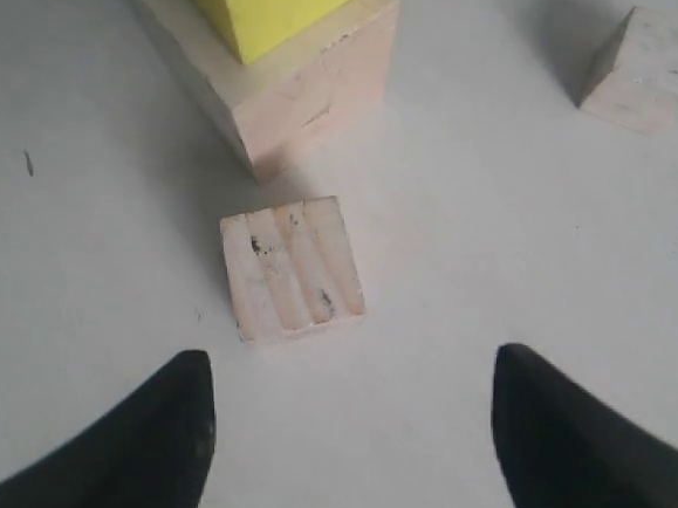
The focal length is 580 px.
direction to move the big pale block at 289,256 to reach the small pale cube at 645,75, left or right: right
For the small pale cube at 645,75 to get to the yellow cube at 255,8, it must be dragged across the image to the left.
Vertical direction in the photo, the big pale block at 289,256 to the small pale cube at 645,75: up.
